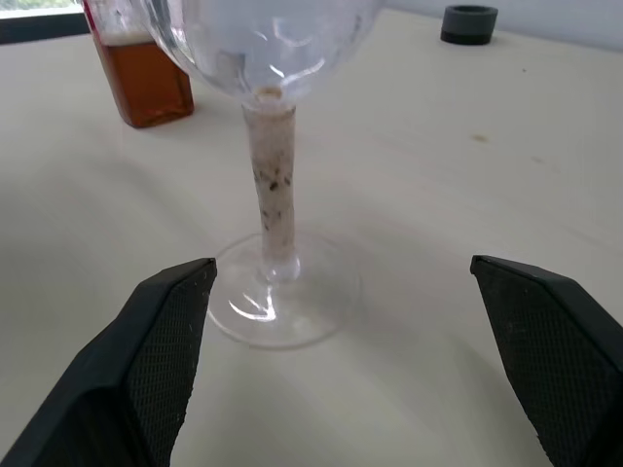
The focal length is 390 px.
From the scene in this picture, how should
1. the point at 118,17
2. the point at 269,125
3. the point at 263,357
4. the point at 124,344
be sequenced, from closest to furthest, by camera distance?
the point at 124,344 → the point at 269,125 → the point at 263,357 → the point at 118,17

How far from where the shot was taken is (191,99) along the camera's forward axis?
32.0 cm

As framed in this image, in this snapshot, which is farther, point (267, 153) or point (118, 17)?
point (118, 17)

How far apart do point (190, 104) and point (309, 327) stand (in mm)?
244

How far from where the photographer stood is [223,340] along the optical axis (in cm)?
14.6

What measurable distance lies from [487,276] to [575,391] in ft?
0.122

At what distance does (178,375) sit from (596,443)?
7.2cm

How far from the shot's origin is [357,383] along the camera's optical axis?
131 mm

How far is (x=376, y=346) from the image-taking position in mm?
143

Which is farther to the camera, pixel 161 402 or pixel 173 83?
pixel 173 83

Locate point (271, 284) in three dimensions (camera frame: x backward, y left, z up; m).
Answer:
(-0.168, 0.015, -0.022)

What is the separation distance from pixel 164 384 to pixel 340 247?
0.127 meters

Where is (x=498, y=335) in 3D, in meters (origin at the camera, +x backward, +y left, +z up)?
(-0.091, -0.046, -0.024)

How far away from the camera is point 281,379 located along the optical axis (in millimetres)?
132

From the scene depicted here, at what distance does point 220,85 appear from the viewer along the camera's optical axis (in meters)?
0.102

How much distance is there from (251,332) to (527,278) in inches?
3.99

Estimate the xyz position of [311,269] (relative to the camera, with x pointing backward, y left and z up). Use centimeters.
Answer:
(-17.5, -0.3, -1.6)

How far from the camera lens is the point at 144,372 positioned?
6.1 cm

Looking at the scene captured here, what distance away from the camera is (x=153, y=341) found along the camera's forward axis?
0.211 ft

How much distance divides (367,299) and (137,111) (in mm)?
239

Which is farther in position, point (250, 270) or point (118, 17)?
point (118, 17)

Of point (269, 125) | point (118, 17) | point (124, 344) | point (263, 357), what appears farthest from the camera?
point (118, 17)

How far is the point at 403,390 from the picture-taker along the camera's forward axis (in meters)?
0.127
